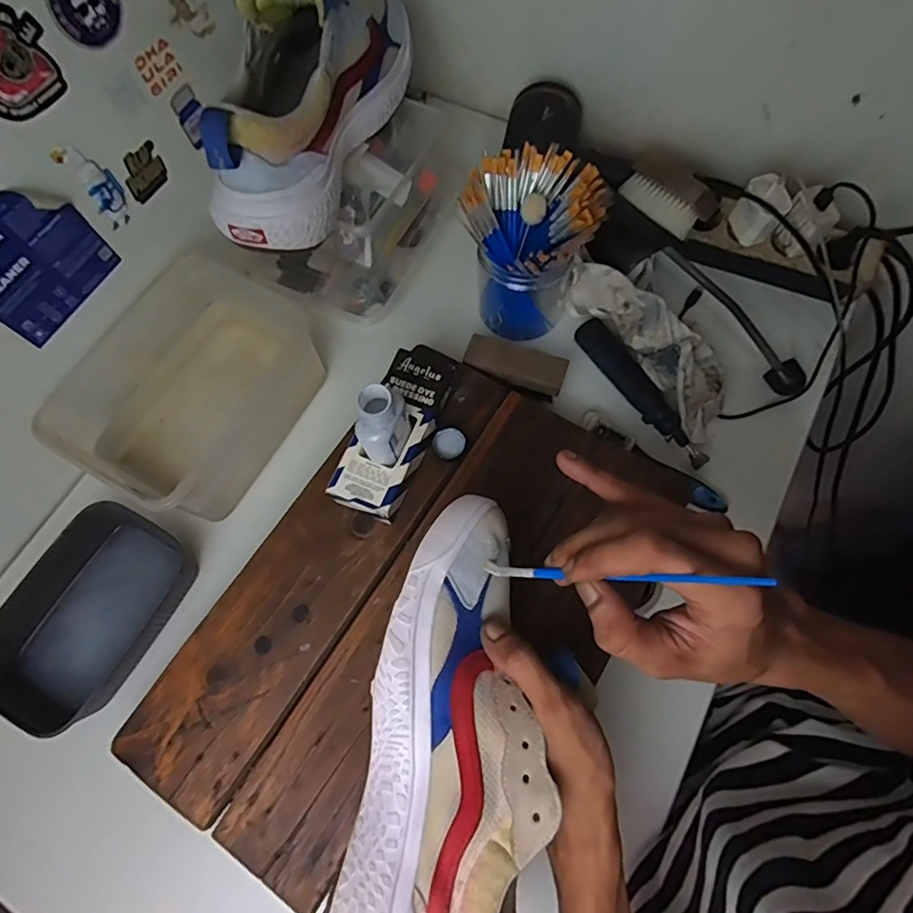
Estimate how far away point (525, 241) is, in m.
0.448
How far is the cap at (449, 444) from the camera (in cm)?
46.2
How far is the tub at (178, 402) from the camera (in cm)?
48.5
